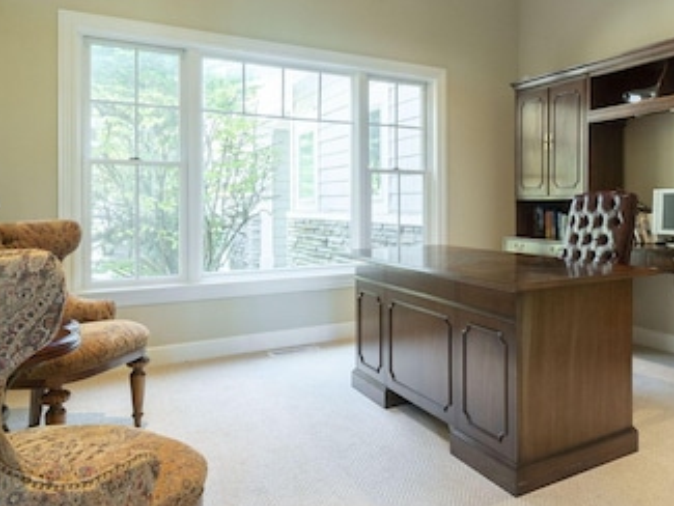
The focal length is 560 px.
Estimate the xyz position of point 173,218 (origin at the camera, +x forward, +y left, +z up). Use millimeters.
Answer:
(4578, 1146, 262)

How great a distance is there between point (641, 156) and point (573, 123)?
0.61m

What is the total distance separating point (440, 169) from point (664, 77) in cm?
210

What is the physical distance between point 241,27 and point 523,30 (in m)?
2.74

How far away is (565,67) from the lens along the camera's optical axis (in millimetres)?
4810

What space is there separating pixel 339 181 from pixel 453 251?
1.83m

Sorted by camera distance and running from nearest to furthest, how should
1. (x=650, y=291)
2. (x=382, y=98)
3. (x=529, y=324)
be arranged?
1. (x=529, y=324)
2. (x=650, y=291)
3. (x=382, y=98)

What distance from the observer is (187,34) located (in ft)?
14.3

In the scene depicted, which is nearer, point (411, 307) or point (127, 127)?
point (411, 307)

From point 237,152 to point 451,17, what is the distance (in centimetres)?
232

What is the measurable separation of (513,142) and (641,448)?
364 cm

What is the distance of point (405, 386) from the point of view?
9.95ft

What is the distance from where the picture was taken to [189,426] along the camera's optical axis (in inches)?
126

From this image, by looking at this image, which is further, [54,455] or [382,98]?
[382,98]

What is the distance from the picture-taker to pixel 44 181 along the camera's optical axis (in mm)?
4184

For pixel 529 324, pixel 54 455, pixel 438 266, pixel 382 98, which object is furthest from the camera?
pixel 382 98

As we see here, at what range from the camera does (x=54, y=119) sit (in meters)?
4.18

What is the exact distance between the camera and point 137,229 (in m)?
4.50

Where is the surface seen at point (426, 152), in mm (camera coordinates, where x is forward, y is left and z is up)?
(5188, -863, 944)

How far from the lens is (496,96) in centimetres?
534

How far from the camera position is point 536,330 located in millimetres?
2129

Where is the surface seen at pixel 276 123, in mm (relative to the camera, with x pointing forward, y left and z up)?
(4831, 436, 1070)
